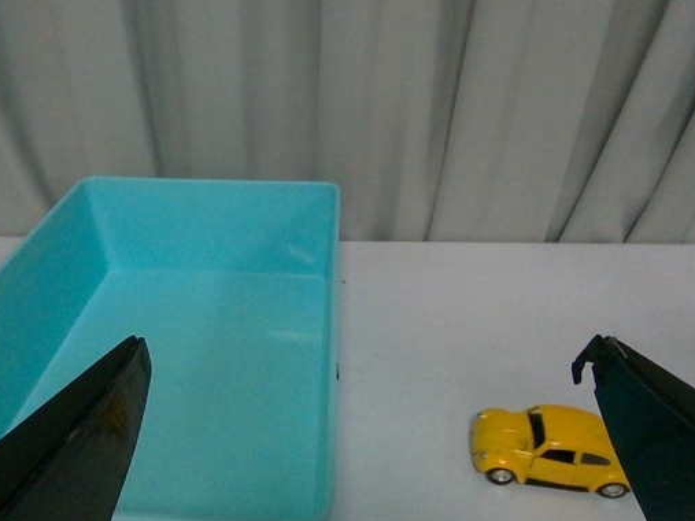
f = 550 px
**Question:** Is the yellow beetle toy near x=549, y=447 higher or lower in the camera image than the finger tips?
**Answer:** lower

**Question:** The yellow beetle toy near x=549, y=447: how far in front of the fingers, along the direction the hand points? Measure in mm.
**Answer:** 143 mm

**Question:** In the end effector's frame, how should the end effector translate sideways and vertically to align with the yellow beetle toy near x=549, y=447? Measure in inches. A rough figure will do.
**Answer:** right: 5 in, down: 8 in

